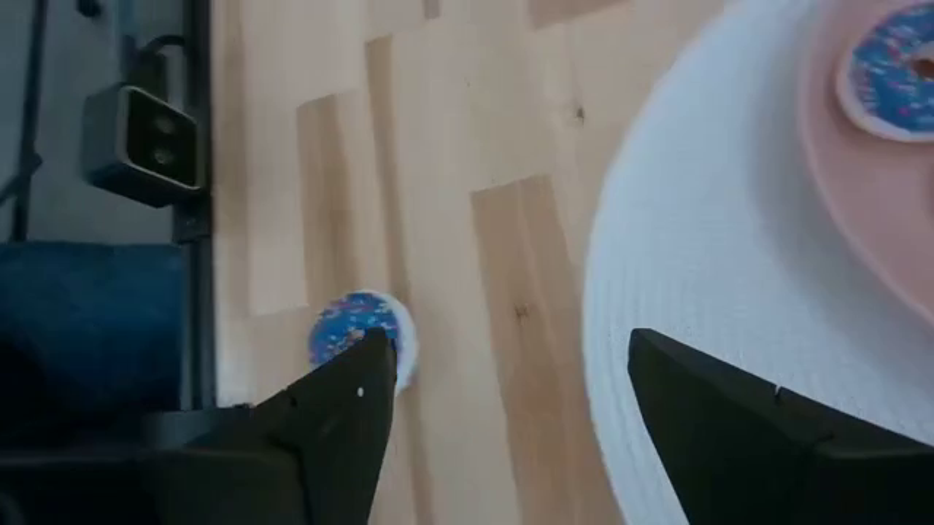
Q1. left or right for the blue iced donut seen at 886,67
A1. Right

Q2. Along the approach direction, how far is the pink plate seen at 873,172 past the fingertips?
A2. 7.2 centimetres

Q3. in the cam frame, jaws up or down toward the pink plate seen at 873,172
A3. Up

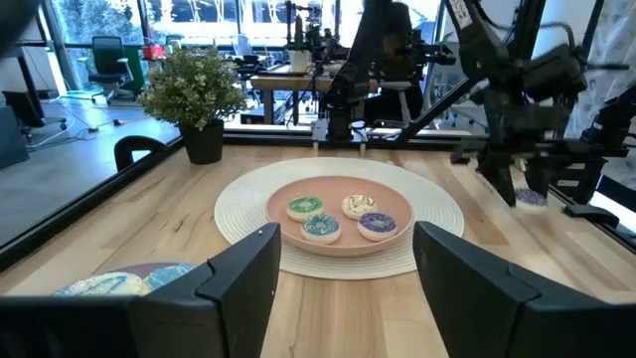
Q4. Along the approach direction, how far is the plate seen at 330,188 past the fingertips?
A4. 38.6 centimetres

